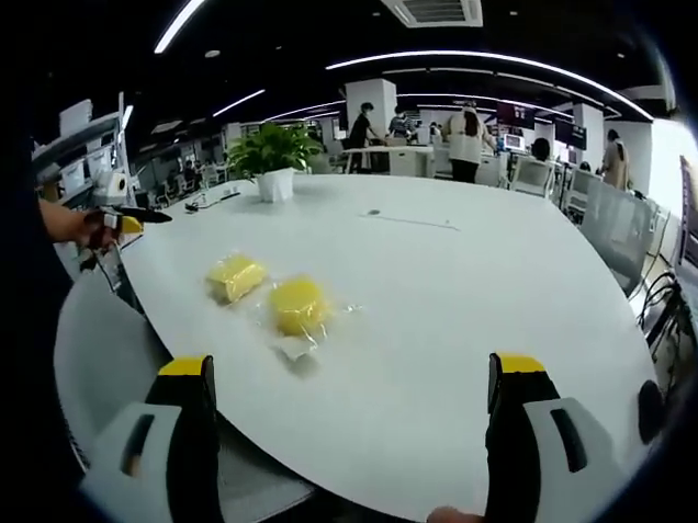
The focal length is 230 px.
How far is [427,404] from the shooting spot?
18.8 centimetres

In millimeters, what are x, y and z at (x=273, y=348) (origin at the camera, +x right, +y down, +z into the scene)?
(-96, 111, 269)

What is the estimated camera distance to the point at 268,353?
26.3cm

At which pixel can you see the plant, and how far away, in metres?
[271,151], 0.723 metres

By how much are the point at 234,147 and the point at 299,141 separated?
26.3 centimetres

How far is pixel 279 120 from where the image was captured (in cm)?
513.8

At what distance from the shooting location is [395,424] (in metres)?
0.174

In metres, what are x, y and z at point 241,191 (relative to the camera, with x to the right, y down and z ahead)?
(-0.651, -0.424, 1.254)

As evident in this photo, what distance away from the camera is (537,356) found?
0.197 metres

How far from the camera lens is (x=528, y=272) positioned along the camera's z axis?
1.117 ft

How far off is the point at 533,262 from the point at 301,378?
468 mm

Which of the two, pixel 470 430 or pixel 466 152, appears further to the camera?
pixel 466 152

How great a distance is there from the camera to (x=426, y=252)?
17.24 inches

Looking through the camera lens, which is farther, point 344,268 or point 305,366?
point 344,268

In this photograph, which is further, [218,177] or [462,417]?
[218,177]

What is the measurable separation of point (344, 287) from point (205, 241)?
0.503 metres

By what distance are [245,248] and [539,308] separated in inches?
24.48

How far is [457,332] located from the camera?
10.30 inches
